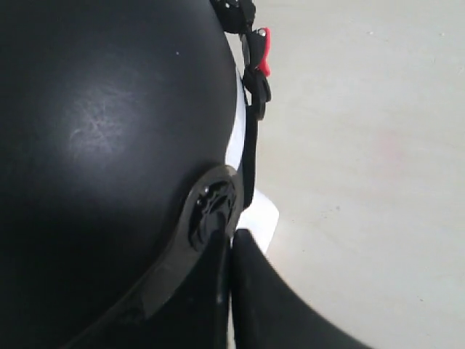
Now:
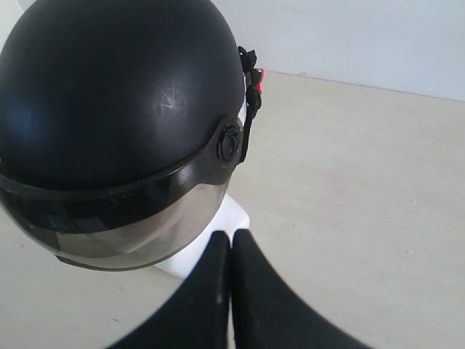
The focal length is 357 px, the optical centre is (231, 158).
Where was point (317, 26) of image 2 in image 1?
out of view
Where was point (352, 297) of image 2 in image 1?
[421, 306]
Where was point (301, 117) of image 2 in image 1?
[338, 51]
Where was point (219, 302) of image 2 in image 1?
on the gripper
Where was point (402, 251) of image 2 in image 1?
out of view
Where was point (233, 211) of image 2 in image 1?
[256, 212]
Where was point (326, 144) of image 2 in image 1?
[376, 88]
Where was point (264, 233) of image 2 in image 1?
[299, 223]
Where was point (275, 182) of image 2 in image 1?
[310, 151]
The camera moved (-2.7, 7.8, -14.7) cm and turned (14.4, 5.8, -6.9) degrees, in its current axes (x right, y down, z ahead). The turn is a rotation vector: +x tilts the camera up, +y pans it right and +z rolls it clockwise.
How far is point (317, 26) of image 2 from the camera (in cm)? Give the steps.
Match in image 1: out of view, so can't triangulate
Depth ≈ 68.1 cm
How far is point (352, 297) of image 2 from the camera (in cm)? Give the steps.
Match in image 1: (421, 306)
Lens distortion: small
With the camera's turn undone = (421, 306) rotated by (-14.4, -5.8, 6.9) degrees = (376, 439)
Disparity in y = 439 - 297 = 142 px
Pixels from centre = 439 - 158 = 281 px
Depth = (focal length · move down - pixels from centre · move ahead) / disparity = (357 · 7.8 - 281 · (-14.7)) / 142 = (2784.6 - (-4130.7)) / 142 = 6915.3 / 142 = 48.7 cm
